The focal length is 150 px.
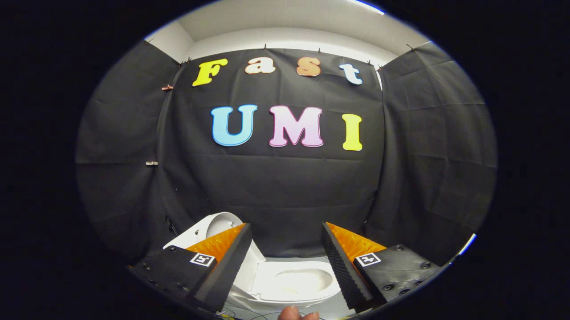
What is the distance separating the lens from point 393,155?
92.4cm

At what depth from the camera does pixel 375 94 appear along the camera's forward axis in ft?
3.154

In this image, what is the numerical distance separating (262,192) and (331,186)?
483 millimetres

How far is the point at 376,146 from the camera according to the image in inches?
39.76

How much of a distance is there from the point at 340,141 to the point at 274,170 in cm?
52.2

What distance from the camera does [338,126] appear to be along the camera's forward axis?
976mm

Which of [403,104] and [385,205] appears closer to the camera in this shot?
[403,104]

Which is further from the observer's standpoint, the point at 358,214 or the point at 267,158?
the point at 358,214

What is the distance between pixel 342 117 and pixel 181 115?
1.276 meters

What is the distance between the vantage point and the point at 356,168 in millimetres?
1004

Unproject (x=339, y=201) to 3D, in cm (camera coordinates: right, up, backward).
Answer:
(37.5, -30.0, -101.3)

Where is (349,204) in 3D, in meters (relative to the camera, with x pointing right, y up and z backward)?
(0.473, -0.343, -1.035)

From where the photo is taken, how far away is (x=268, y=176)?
943 millimetres

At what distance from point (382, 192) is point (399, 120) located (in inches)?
27.00

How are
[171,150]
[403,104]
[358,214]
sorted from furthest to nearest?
1. [358,214]
2. [171,150]
3. [403,104]

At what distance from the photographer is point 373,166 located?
102.5 centimetres

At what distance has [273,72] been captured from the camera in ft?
3.019

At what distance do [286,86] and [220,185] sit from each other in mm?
945

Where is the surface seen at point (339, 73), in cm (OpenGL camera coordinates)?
(42.2, 89.8, -94.1)

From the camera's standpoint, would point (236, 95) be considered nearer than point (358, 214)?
Yes

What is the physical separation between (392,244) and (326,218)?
692mm

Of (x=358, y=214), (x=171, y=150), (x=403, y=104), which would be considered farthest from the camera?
(x=358, y=214)

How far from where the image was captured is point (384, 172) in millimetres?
1004
